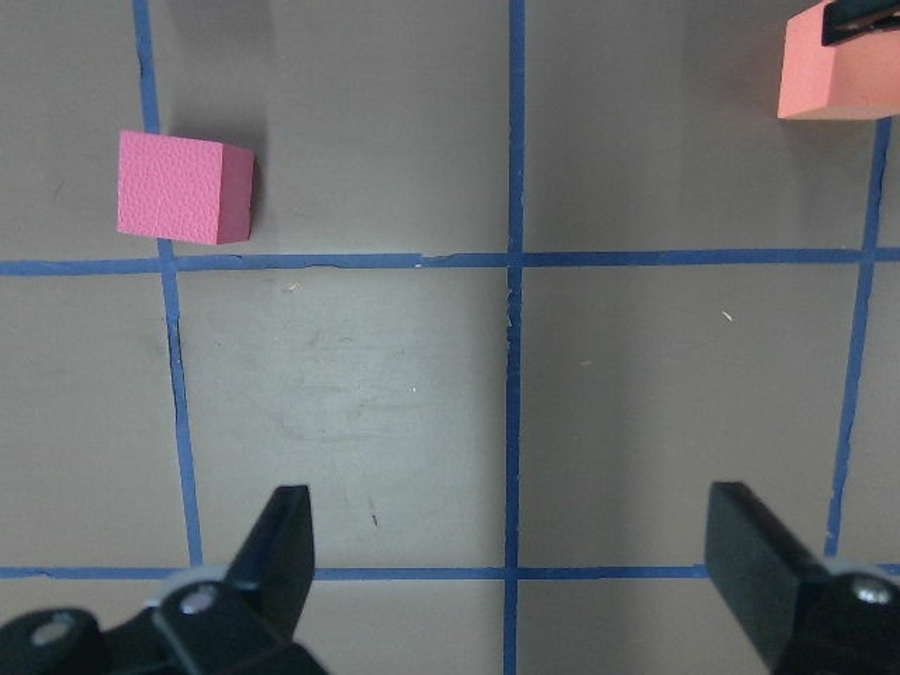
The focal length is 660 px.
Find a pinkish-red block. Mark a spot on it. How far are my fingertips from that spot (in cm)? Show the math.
Where the fingertips would meet: at (509, 494), depth ≈ 15.9 cm
Pinkish-red block: at (183, 186), depth ≈ 38.2 cm
Ahead = object depth − fingertip depth = 38.2 − 15.9 = 22.3 cm
Right of the fingertips ≈ -17.3 cm
Down from the fingertips ≈ -12.5 cm
Straight-line distance = √(ahead² + right² + down²) = √(22.3² + (-17.3)² + (-12.5)²) = 30.9 cm
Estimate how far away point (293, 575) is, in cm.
12.6
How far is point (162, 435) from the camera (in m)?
0.48
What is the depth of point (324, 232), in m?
0.45
